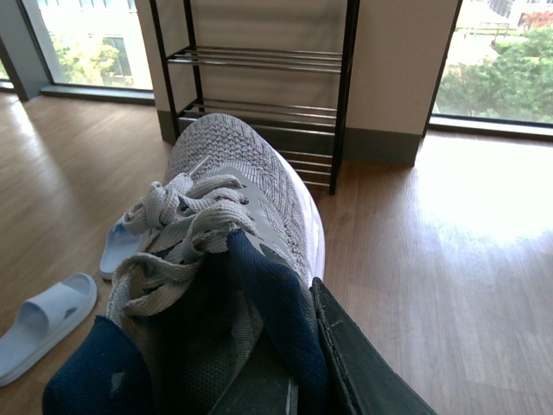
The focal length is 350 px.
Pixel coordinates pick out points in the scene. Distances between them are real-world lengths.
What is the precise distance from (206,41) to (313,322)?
3.928 ft

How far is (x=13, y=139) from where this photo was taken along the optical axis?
134.0 cm

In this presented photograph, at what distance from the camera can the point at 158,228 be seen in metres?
0.12

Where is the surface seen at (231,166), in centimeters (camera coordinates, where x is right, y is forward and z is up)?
(-2.1, 16.3, 2.1)

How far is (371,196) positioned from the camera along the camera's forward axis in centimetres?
102.8

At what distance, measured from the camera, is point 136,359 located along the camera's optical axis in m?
0.10

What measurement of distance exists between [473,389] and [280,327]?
66.3 centimetres

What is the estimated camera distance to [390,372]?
0.212ft

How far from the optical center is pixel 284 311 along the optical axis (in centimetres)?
7.0

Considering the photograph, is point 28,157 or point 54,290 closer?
point 54,290

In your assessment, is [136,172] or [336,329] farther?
[136,172]

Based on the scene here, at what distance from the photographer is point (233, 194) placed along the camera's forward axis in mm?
126

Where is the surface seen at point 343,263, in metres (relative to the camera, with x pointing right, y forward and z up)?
(0.156, 0.801, -0.120)

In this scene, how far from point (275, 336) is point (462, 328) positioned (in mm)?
728

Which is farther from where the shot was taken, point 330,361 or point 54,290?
point 54,290

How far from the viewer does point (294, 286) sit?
0.241 feet

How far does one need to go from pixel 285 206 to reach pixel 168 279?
0.07 meters
